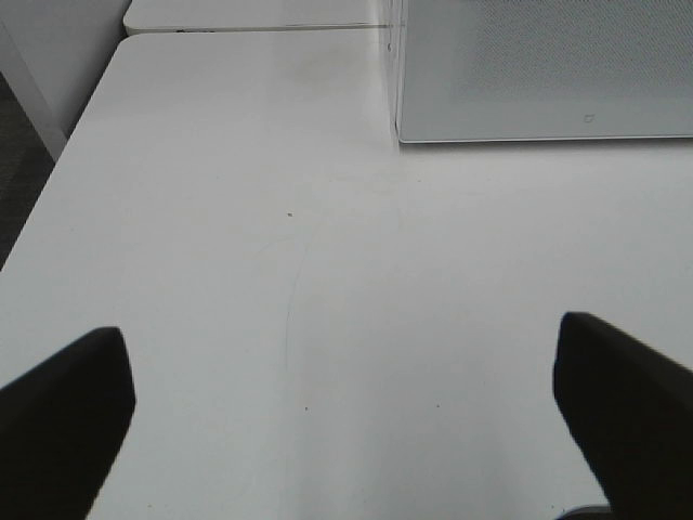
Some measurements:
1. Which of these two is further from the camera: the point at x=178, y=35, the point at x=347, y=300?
The point at x=178, y=35
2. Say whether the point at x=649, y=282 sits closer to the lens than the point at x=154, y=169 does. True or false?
True
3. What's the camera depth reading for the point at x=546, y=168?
Approximately 52.2 cm
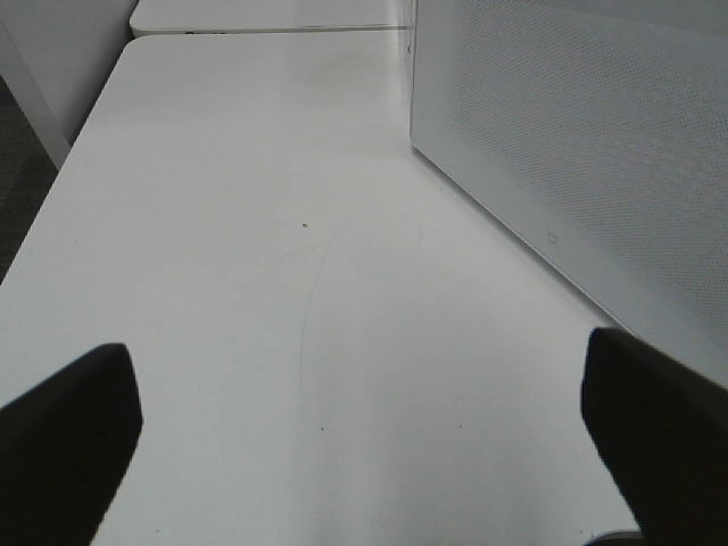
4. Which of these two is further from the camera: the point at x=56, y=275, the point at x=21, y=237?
The point at x=21, y=237
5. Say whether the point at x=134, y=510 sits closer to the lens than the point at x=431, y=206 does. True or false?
True
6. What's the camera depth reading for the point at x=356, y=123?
Approximately 58.7 cm
